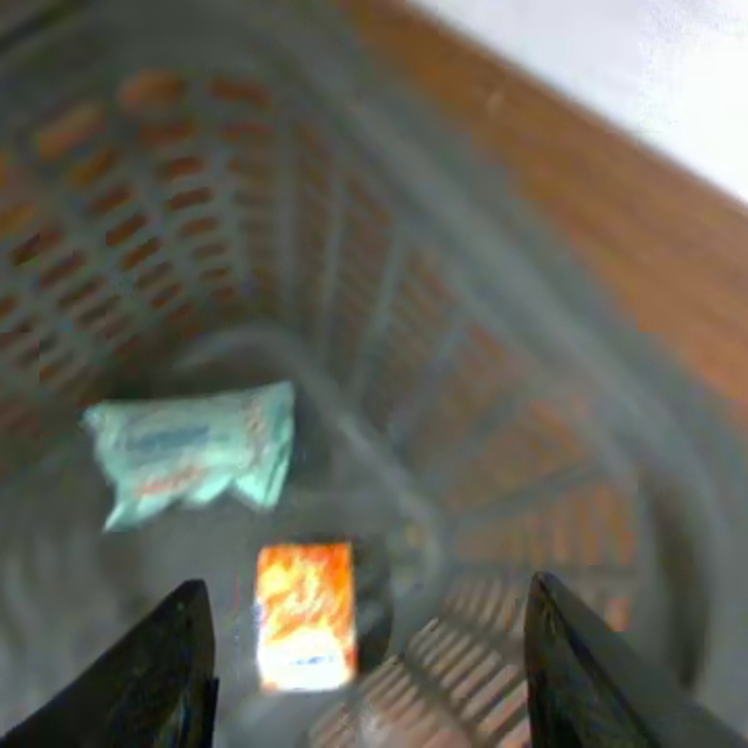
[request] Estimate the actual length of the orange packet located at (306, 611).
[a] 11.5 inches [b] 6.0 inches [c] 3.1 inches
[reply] c
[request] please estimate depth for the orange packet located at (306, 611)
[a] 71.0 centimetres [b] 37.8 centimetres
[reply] b
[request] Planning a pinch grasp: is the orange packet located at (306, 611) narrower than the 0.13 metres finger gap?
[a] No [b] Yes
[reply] b
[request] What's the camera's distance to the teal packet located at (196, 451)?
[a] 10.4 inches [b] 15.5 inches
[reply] b
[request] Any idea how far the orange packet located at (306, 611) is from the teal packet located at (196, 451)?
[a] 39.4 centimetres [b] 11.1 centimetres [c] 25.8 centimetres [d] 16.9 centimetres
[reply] b
